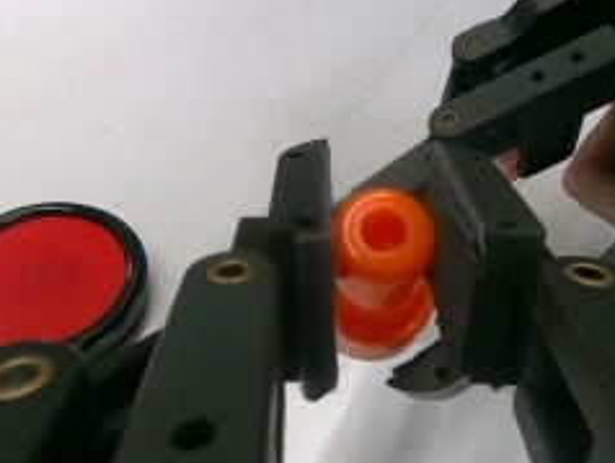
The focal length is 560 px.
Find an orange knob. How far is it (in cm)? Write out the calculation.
Location: (383, 236)
Opposite edges: (383, 190), (383, 358)
Span in the image = 358 - 190 = 168 px
Actual span ≈ 3.5 cm
Depth = focal length · actual span / span in the image = 560 · 3.5 / 168 = 11.7 cm
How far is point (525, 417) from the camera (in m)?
0.083
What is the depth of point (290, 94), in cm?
29.0
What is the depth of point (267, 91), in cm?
29.0
